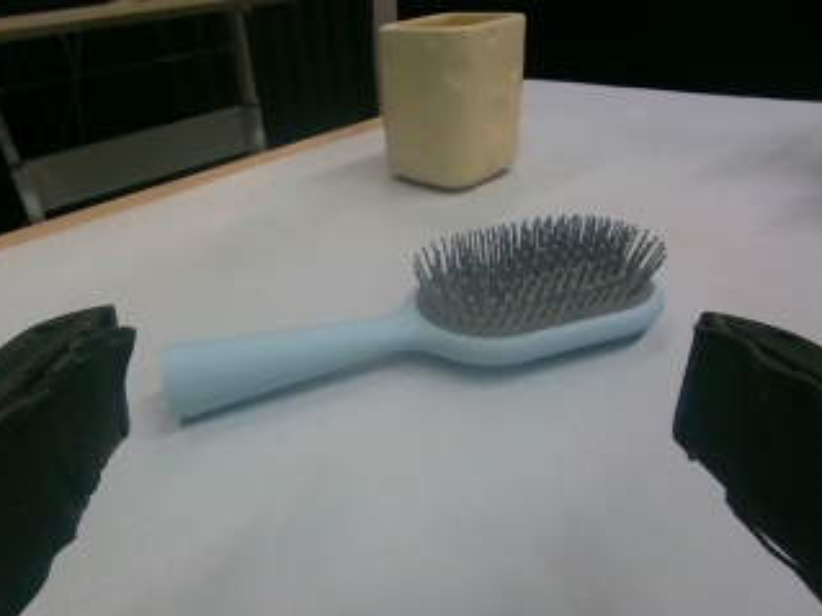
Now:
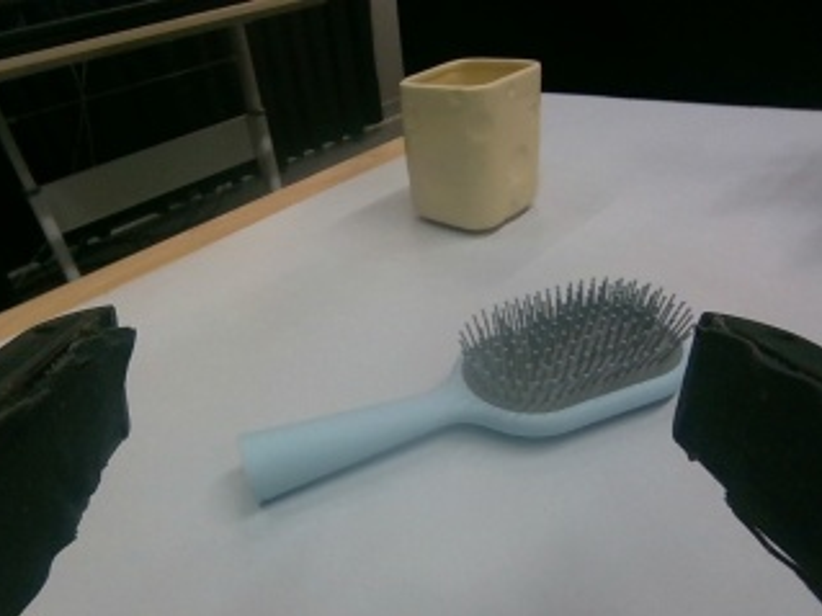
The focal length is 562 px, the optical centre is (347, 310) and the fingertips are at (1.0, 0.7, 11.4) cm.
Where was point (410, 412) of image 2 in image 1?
[353, 334]
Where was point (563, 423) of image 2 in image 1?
[520, 352]
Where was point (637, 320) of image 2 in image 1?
[606, 247]
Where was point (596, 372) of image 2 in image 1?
[559, 298]
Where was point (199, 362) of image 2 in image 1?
[147, 292]
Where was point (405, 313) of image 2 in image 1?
[367, 256]
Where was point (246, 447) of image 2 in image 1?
[167, 358]
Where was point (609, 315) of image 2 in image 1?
[576, 242]
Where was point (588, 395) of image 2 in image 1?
[550, 323]
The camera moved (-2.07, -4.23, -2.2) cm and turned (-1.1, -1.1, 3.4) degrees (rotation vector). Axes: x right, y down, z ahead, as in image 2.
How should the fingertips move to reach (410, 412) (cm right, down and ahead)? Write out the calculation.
In image 1: (353, 334)
Lens distortion: small
Without the rotation = (353, 334) rotated by (1.1, 1.1, -3.4) degrees = (365, 322)
Shift in y = 322 - 412 = -90 px
Pixels from centre = 322 - 310 = 12 px
Depth = (focal length * move down - pixels from centre * move ahead) / shift = (562 * (-4.23) - 12 * (-2.2)) / (-90) = (-2377.26 - (-26.4)) / (-90) = -2350.86 / (-90) = 26.1 cm
Right of the camera = (x - centre x) * depth / focal length = (410 - 347) * 26.1 / 562 = 2.9 cm
Down from the camera = (y - centre y) * depth / focal length = (412 - 310) * 26.1 / 562 = 4.7 cm
From the fingertips = (right, down, depth) - fingertips = (2.9, 4.7, 26.1) - (1.0, 0.7, 11.4) = (1.9, 4.0, 14.7) cm
Would the fingertips close on that exact spot? no
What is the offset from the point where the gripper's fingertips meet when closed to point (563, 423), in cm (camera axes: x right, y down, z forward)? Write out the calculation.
In image 1: (520, 352)
Lens distortion: small
Without the rotation = (520, 352) rotated by (1.1, 1.1, -3.4) degrees = (534, 331)
Shift in y = 331 - 423 = -92 px
Pixels from centre = 331 - 310 = 21 px
Depth = (focal length * move down - pixels from centre * move ahead) / shift = (562 * (-4.23) - 21 * (-2.2)) / (-92) = (-2377.26 - (-46.2)) / (-92) = -2331.06 / (-92) = 25.3 cm
Right of the camera = (x - centre x) * depth / focal length = (563 - 347) * 25.3 / 562 = 9.7 cm
Down from the camera = (y - centre y) * depth / focal length = (423 - 310) * 25.3 / 562 = 5.1 cm
From the fingertips = (right, down, depth) - fingertips = (9.7, 5.1, 25.3) - (1.0, 0.7, 11.4) = (8.7, 4.4, 13.9) cm
Would the fingertips close on that exact spot? no
